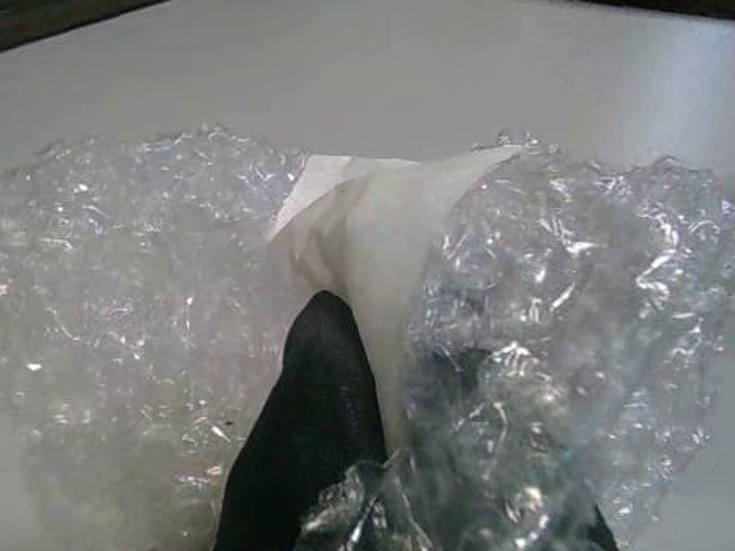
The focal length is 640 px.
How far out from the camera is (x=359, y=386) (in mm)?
71

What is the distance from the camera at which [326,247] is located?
9.7 centimetres

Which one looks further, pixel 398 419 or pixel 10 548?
pixel 10 548

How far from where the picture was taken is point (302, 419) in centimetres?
6.9

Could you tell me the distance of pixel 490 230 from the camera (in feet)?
0.242

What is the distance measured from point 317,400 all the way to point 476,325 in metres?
0.019

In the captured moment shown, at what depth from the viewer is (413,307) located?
2.73 inches

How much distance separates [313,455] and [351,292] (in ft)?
0.076

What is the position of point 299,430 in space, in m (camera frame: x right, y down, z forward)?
(-0.007, 0.017, 0.068)

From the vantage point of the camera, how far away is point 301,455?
6.7 cm

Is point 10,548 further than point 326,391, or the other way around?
point 10,548

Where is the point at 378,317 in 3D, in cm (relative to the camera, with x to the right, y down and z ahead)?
(0.1, 0.5, 7.4)

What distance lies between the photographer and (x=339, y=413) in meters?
0.068

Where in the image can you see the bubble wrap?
(118, 288)

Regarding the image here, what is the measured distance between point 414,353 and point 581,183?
0.032m

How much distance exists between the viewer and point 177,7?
75.5 cm

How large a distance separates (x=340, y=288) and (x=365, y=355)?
0.017 m
